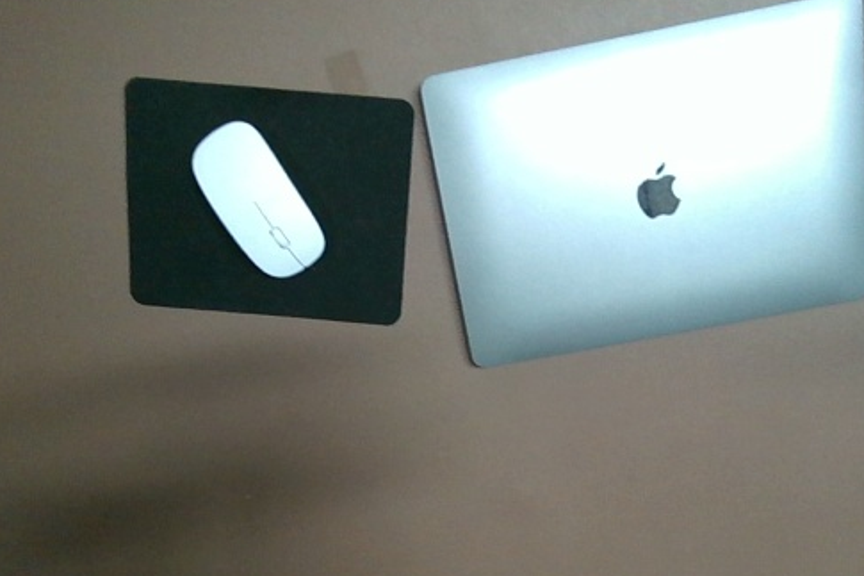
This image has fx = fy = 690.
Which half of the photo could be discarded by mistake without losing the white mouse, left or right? Right
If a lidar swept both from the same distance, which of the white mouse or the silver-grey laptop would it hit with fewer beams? The white mouse
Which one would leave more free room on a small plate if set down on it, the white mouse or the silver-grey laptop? The white mouse
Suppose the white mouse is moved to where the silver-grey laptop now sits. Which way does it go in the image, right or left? Right
